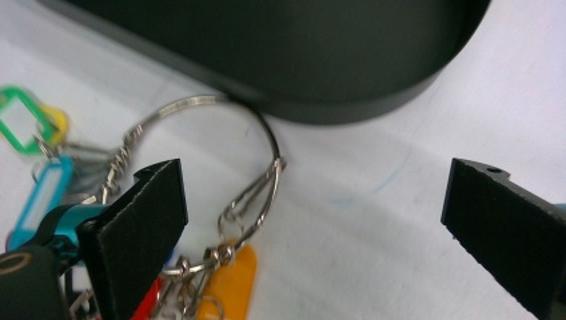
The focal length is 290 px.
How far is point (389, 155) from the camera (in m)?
0.144
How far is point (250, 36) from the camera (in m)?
0.163
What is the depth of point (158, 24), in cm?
16.9
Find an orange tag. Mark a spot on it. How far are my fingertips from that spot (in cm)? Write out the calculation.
Where the fingertips would meet: pixel (305, 176), depth ≈ 11.2 cm
Orange tag: pixel (230, 283), depth ≈ 12.9 cm
Forward = object depth - fingertip depth = 12.9 - 11.2 = 1.7 cm
Right of the fingertips ≈ -3.2 cm
Down from the fingertips ≈ 4.9 cm
Straight-line distance = √(forward² + right² + down²) = √(1.7² + (-3.2)² + 4.9²) = 6.1 cm
